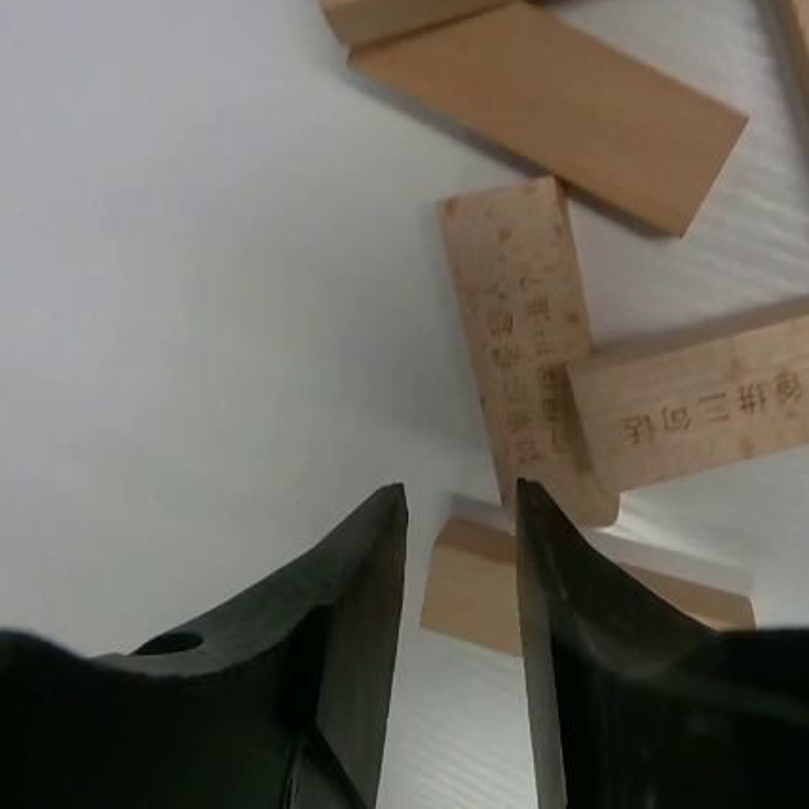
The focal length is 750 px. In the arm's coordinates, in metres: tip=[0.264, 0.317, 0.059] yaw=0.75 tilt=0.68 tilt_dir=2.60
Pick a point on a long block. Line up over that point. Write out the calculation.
Long block: at (509, 245)
Going straight down, the gripper lands at: (494, 453)
Gap right in the image ≈ 0.006 m
Gap up in the image ≈ 0.049 m
Image right, in the arm's axes = (cos(yaw), sin(yaw)) = (cos(0.75), sin(0.75)) = (0.732, 0.682)
Image up, in the arm's axes = (-sin(yaw), cos(yaw)) = (-0.682, 0.732)
Move = gap right × image right + gap up × image up = 0.006 × (0.732, 0.682) + 0.049 × (-0.682, 0.732) = (-0.029, 0.040) m
Goal = tip + move = (0.264, 0.317) + (-0.029, 0.040) = (0.235, 0.357) m
Length of the move = √((-0.029)² + 0.040²) = 0.049 m
Lined up to begin with (within 0.02 m)? 0.049 ≥ 0.02, so no
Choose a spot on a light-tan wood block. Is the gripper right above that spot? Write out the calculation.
Light-tan wood block: at (610, 124)
Going straight down, the gripper lands at: (494, 453)
Gap right in the image ≈ 0.026 m
Gap up in the image ≈ 0.072 m
Image right, in the arm's axes = (cos(yaw), sin(yaw)) = (cos(0.75), sin(0.75)) = (0.732, 0.682)
Image up, in the arm's axes = (-sin(yaw), cos(yaw)) = (-0.682, 0.732)
Move = gap right × image right + gap up × image up = 0.026 × (0.732, 0.682) + 0.072 × (-0.682, 0.732) = (-0.030, 0.070) m
Goal = tip + move = (0.264, 0.317) + (-0.030, 0.070) = (0.234, 0.387) m
Length of the move = √((-0.030)² + 0.070²) = 0.076 m
Lined up (within 0.02 m)? 0.076 ≥ 0.02, so no
